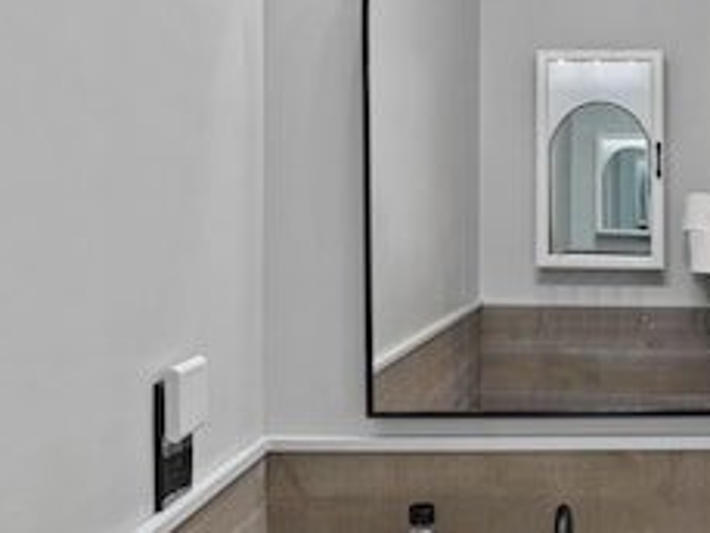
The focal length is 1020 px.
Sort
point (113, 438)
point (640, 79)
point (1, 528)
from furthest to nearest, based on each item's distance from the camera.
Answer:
point (640, 79)
point (113, 438)
point (1, 528)

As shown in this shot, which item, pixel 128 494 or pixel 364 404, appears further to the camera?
pixel 364 404

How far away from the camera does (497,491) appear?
4.70 ft

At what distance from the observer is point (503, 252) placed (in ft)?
4.93

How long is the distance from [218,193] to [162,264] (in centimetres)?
21

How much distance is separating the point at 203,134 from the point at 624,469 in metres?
0.73

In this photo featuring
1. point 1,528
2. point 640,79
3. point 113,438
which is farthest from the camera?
point 640,79

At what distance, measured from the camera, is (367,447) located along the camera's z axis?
146 cm

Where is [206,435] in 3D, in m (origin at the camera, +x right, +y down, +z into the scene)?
(-0.17, 0.20, 1.26)

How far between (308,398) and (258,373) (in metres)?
0.08

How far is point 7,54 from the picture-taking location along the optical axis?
2.64 feet

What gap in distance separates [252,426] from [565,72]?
68cm

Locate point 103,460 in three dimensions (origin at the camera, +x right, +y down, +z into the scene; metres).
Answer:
(-0.23, 0.18, 0.98)

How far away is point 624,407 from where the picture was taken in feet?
4.65

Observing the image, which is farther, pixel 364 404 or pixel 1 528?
pixel 364 404

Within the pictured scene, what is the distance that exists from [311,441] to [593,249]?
0.49 meters

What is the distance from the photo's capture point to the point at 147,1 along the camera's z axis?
3.50 feet

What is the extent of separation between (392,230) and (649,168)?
1.28 ft

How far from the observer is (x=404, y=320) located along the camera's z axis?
149 cm

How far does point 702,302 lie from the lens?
1421mm

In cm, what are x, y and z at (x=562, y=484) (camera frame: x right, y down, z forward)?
(30, 31, 142)

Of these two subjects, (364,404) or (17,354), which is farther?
(364,404)

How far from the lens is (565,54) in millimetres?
1466
